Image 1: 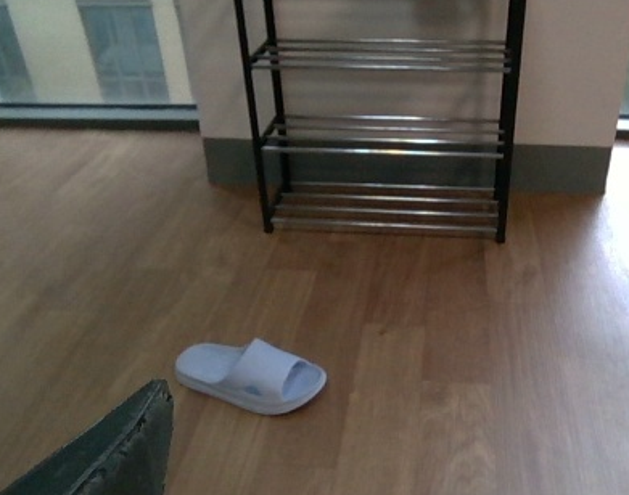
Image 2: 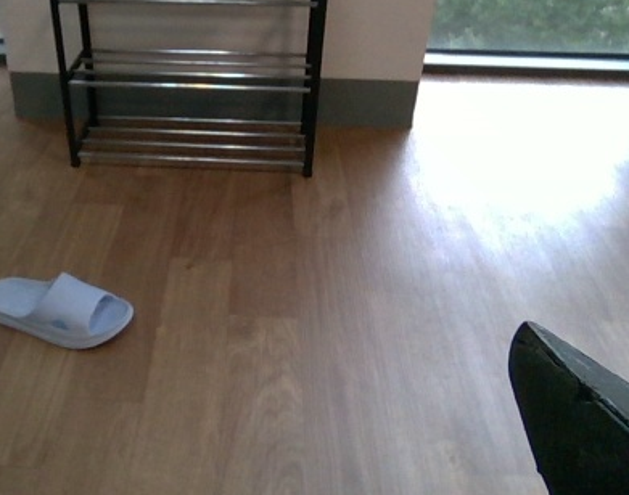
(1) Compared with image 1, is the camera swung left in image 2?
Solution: no
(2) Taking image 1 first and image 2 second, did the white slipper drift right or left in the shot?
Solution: left
